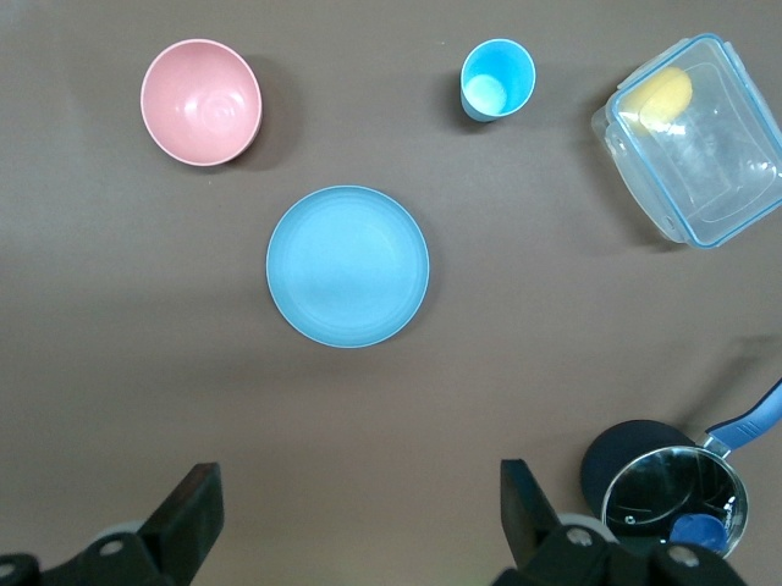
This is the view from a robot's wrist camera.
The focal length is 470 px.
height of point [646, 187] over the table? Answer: about 5.5 cm
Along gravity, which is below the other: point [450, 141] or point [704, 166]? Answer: point [450, 141]
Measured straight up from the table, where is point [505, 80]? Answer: about 2.4 cm
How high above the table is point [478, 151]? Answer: about 0.0 cm
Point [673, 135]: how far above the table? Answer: about 5.3 cm
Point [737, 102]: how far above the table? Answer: about 5.0 cm
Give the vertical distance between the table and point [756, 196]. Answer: about 5.6 cm
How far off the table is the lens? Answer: about 59.6 cm
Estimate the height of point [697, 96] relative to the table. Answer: about 4.9 cm
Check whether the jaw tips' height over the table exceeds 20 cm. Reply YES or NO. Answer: YES
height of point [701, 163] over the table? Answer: about 5.2 cm
